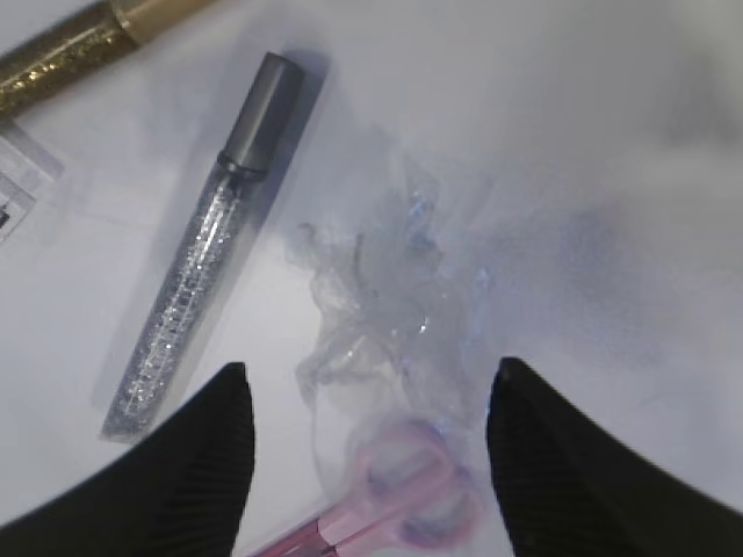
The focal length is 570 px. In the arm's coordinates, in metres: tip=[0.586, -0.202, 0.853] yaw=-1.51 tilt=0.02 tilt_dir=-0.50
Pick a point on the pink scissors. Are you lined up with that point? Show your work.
Pink scissors: at (405, 505)
Going straight down, the gripper lands at: (362, 262)
Gap right in the image: about 0.015 m
Gap up in the image: about -0.087 m
Image right, in the arm's axes = (cos(yaw), sin(yaw)) = (cos(-1.51), sin(-1.51)) = (0.061, -0.998)
Image up, in the arm's axes = (-sin(yaw), cos(yaw)) = (0.998, 0.061)
Move = gap right * image right + gap up * image up = 0.015 * (0.061, -0.998) + (-0.087) * (0.998, 0.061) = (-0.086, -0.020) m
New position = tip + move = (0.586, -0.202) + (-0.086, -0.020) = (0.500, -0.222) m
Distance to move = sqrt((-0.086)^2 + (-0.020)^2) = 0.088 m
Lined up (within 0.02 m)? 0.088 >= 0.02, so no
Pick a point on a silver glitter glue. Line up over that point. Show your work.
Silver glitter glue: at (203, 260)
Going straight down, the gripper lands at: (362, 262)
Gap right in the image: about -0.046 m
Gap up in the image: about 0.006 m
Image right, in the arm's axes = (cos(yaw), sin(yaw)) = (cos(-1.51), sin(-1.51)) = (0.061, -0.998)
Image up, in the arm's axes = (-sin(yaw), cos(yaw)) = (0.998, 0.061)
Move = gap right * image right + gap up * image up = -0.046 * (0.061, -0.998) + 0.006 * (0.998, 0.061) = (0.003, 0.046) m
New position = tip + move = (0.586, -0.202) + (0.003, 0.046) = (0.589, -0.156) m
Distance to move = sqrt(0.003^2 + 0.046^2) = 0.046 m
Lined up to begin with (within 0.02 m)? 0.046 >= 0.02, so no
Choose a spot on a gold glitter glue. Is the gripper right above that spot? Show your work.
Gold glitter glue: at (81, 41)
Going straight down, the gripper lands at: (362, 262)
Gap right in the image: about -0.070 m
Gap up in the image: about 0.063 m
Image right, in the arm's axes = (cos(yaw), sin(yaw)) = (cos(-1.51), sin(-1.51)) = (0.061, -0.998)
Image up, in the arm's axes = (-sin(yaw), cos(yaw)) = (0.998, 0.061)
Move = gap right * image right + gap up * image up = -0.070 * (0.061, -0.998) + 0.063 * (0.998, 0.061) = (0.059, 0.074) m
New position = tip + move = (0.586, -0.202) + (0.059, 0.074) = (0.645, -0.128) m
Distance to move = sqrt(0.059^2 + 0.074^2) = 0.095 m
Lined up (within 0.02 m)? 0.095 >= 0.02, so no
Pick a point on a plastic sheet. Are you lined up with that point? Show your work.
Plastic sheet: at (389, 301)
Going straight down, the gripper lands at: (362, 262)
Gap right in the image: about 0.008 m
Gap up in the image: about -0.013 m
Image right, in the arm's axes = (cos(yaw), sin(yaw)) = (cos(-1.51), sin(-1.51)) = (0.061, -0.998)
Image up, in the arm's axes = (-sin(yaw), cos(yaw)) = (0.998, 0.061)
Move = gap right * image right + gap up * image up = 0.008 * (0.061, -0.998) + (-0.013) * (0.998, 0.061) = (-0.012, -0.009) m
New position = tip + move = (0.586, -0.202) + (-0.012, -0.009) = (0.574, -0.211) m
Distance to move = sqrt((-0.012)^2 + (-0.009)^2) = 0.015 m
Lined up (within 0.02 m)? 0.015 < 0.02, so yes
